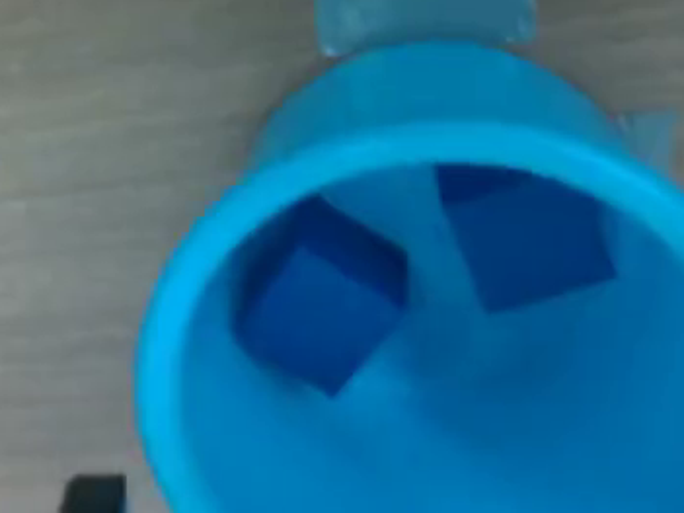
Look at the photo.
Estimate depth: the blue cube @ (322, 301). 24 centimetres.
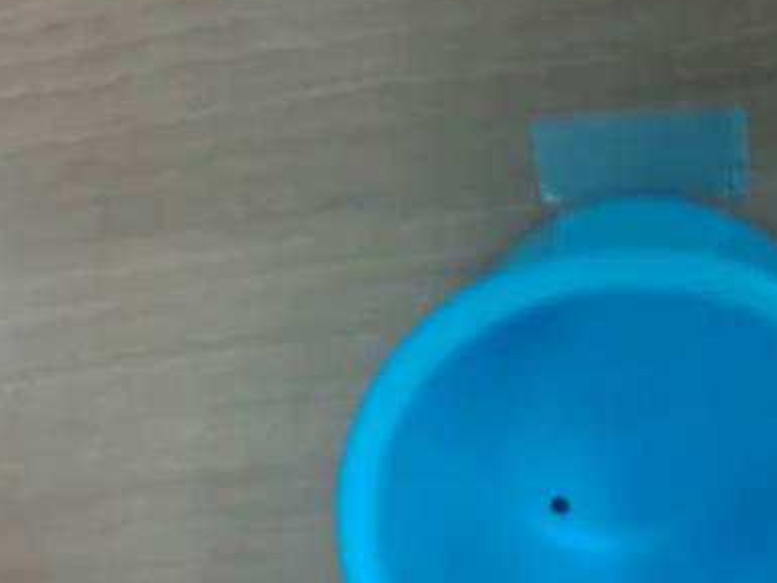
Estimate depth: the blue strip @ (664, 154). 26 centimetres.
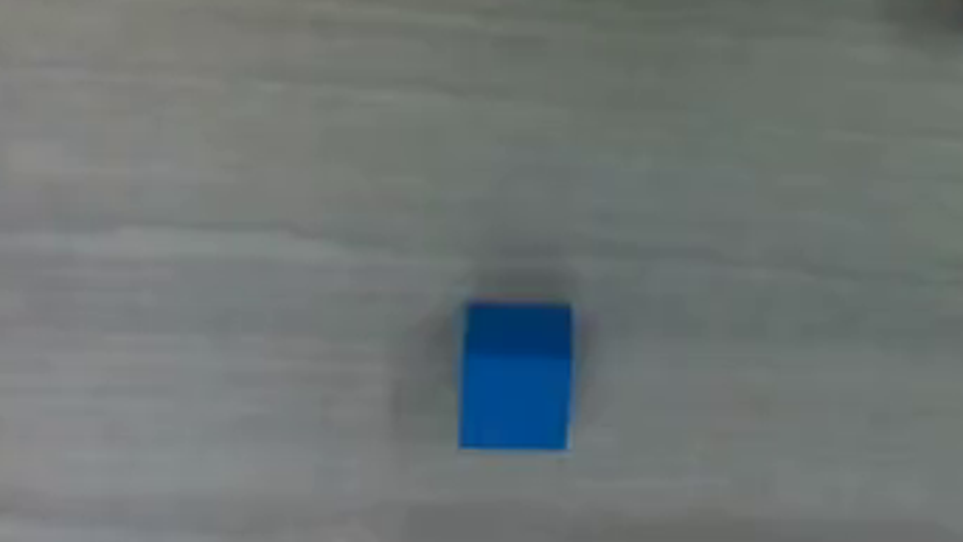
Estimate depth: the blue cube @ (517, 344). 40 centimetres.
